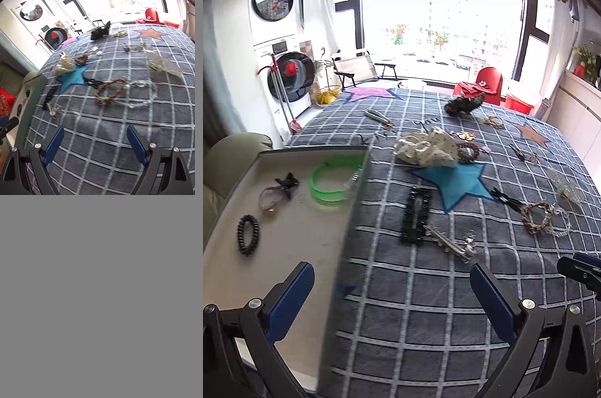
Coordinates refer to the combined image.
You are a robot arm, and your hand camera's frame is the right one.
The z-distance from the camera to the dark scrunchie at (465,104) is 39 cm.
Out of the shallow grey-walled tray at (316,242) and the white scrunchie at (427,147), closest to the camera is the shallow grey-walled tray.
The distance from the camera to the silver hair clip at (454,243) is 21 cm.
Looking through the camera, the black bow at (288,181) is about 23 cm away.
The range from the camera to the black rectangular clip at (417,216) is 22 cm.
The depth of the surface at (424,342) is 14 cm.
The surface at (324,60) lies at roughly 133 cm from the camera.
